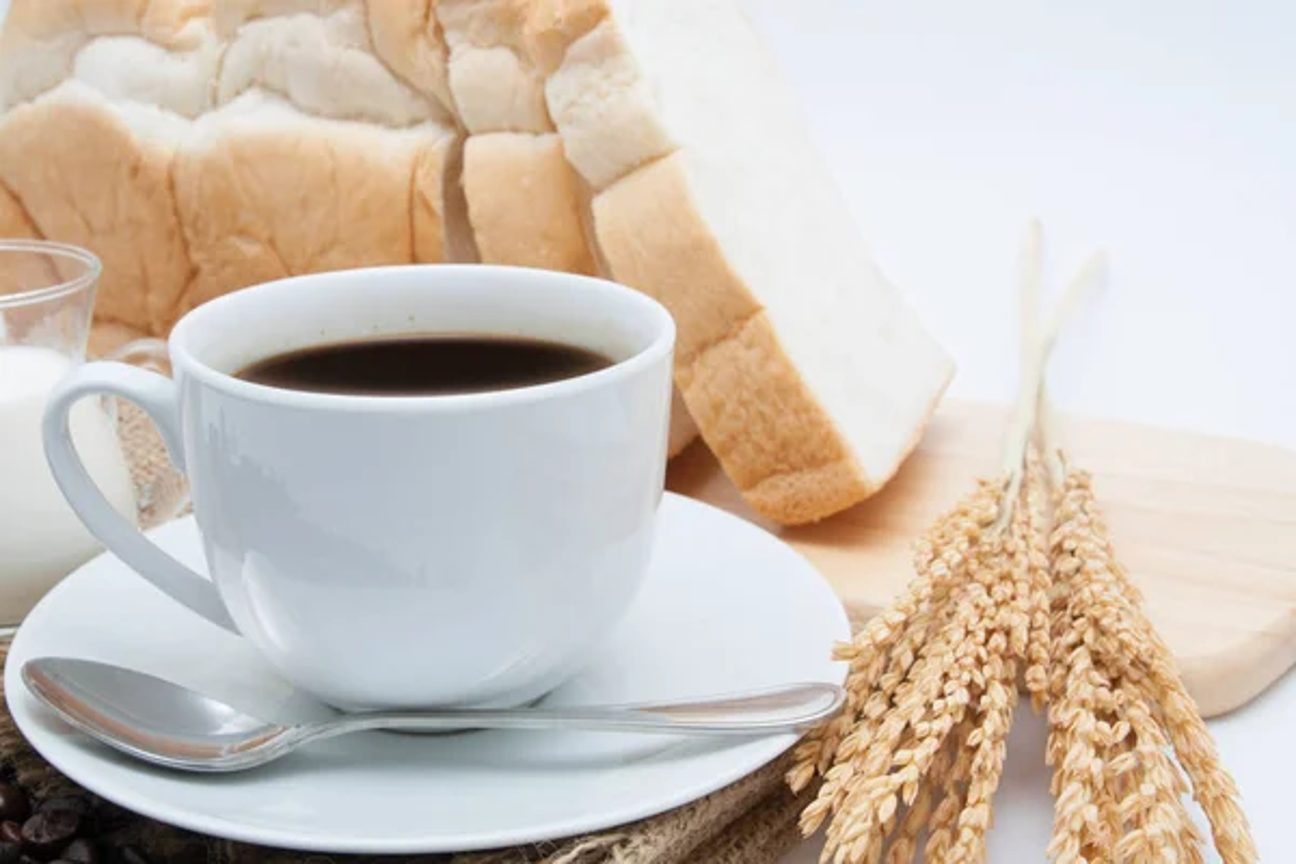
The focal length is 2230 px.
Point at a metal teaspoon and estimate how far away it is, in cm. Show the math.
Position in the image: (262, 741)
Edges: (22, 677), (839, 709)
Apparent size = sqrt((839 - 22)^2 + (709 - 677)^2) = 818 px
True size ≈ 13.8 cm
Distance from the camera = focal length * true size / apparent size = 2230 * 13.8 / 818 = 37.6 cm
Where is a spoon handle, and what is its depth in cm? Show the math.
Position in the image: (618, 718)
Edges: (299, 731), (839, 709)
Apparent size = sqrt((839 - 299)^2 + (731 - 709)^2) = 540 px
True size ≈ 9.1 cm
Distance from the camera = focal length * true size / apparent size = 2230 * 9.1 / 540 = 37.6 cm
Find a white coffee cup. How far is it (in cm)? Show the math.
Position in the image: (402, 487)
Edges: (57, 478), (662, 491)
Apparent size = sqrt((662 - 57)^2 + (491 - 478)^2) = 605 px
True size ≈ 10.1 cm
Distance from the camera = focal length * true size / apparent size = 2230 * 10.1 / 605 = 37.2 cm
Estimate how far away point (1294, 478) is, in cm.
54.4
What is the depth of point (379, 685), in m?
0.380
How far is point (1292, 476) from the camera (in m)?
0.546
